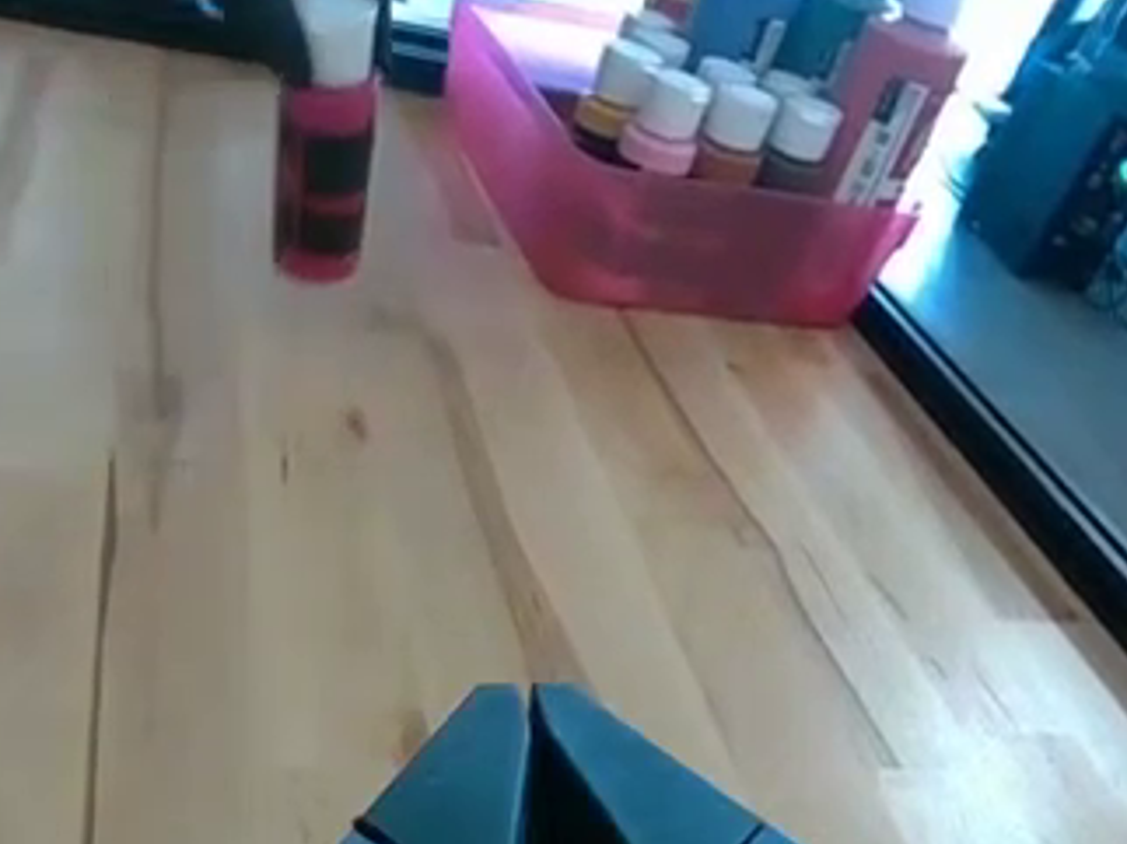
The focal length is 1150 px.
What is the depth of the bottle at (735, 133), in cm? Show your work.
Physical size ≈ 4.2 cm
Edge pixels: (721, 181), (750, 84)
Size in pixels = sqrt((750 - 721)^2 + (181 - 84)^2) = 101 px
Distance from the camera = focal length * physical size / size in pixels = 1150 * 4.2 / 101 = 47.8 cm
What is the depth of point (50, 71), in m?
0.60
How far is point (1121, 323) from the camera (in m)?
3.19
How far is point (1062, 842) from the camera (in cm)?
33.1
